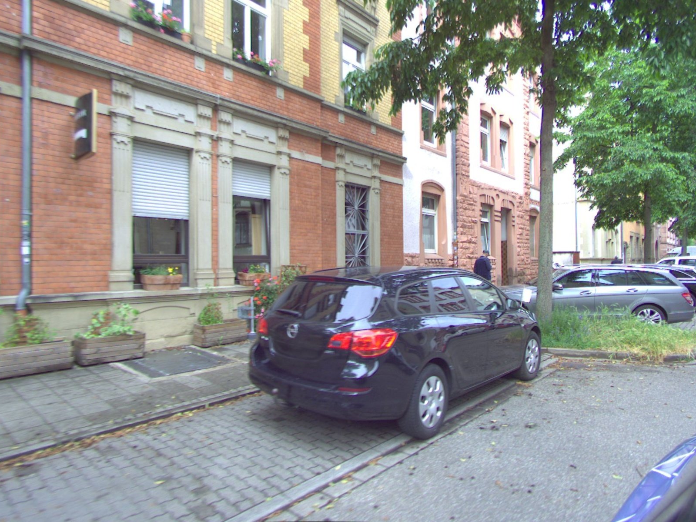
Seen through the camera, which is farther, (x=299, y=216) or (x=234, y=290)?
(x=299, y=216)

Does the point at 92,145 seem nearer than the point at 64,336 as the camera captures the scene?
Yes

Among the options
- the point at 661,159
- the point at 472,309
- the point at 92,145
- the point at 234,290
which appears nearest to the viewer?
the point at 472,309

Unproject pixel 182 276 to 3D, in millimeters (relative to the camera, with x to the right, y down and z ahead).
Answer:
(-2835, 262, 7187)

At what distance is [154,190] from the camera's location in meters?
7.18

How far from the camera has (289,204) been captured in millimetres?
9250

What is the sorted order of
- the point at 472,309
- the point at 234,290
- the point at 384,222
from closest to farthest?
the point at 472,309 → the point at 234,290 → the point at 384,222

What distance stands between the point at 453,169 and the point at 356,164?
526cm

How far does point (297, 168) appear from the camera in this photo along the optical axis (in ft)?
31.0

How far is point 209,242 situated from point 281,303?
403 centimetres

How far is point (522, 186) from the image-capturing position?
19.4 metres

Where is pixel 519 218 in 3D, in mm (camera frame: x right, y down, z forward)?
(7303, -1752, 19062)

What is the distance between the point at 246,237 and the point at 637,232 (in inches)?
1703

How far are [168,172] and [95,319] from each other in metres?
2.73

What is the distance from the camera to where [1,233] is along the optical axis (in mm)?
5477

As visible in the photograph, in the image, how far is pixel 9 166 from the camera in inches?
219

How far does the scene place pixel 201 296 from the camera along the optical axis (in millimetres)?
7568

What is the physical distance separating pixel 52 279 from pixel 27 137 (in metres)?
1.91

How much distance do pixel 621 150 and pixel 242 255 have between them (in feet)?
52.4

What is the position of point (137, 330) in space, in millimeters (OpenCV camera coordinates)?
(-3292, 1049, 6555)

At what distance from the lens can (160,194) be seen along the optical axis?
23.8 feet

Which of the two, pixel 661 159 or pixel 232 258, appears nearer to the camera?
pixel 232 258

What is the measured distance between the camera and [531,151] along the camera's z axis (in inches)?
853
